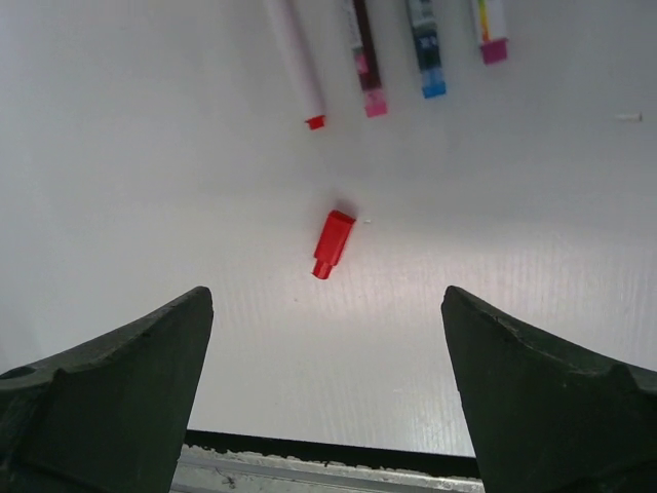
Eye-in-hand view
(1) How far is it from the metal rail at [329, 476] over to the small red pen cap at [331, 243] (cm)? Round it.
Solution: About 16 centimetres apart.
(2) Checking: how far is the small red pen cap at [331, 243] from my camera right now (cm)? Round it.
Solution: That's 20 centimetres.
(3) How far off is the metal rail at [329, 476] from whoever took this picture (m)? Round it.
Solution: Somewhere near 0.26 metres.
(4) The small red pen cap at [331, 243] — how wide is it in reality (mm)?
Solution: Roughly 13 millimetres.
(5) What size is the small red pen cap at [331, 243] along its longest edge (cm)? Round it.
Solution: 3 centimetres, roughly.
